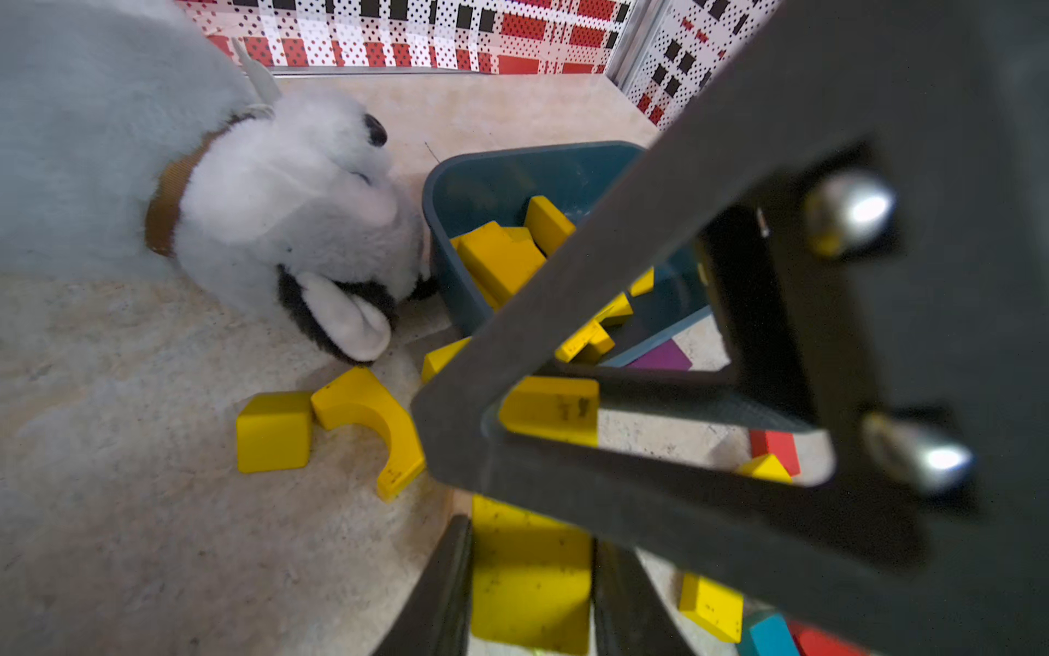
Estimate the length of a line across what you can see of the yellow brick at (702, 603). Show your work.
Actual size ≈ 3.5 cm
Edge pixels: (681, 594), (741, 621)
Apparent size = √((741 − 681)² + (621 − 594)²) = 66 px
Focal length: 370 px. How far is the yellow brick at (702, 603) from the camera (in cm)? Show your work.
Depth = focal length × actual size / apparent size = 370 × 3.5 / 66 = 19.6 cm
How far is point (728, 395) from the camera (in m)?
0.093
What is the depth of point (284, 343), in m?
0.211
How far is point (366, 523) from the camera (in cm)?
18.1
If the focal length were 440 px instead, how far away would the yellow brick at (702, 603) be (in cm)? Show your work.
Depth = focal length × actual size / apparent size = 440 × 3.5 / 66 = 23.3 cm
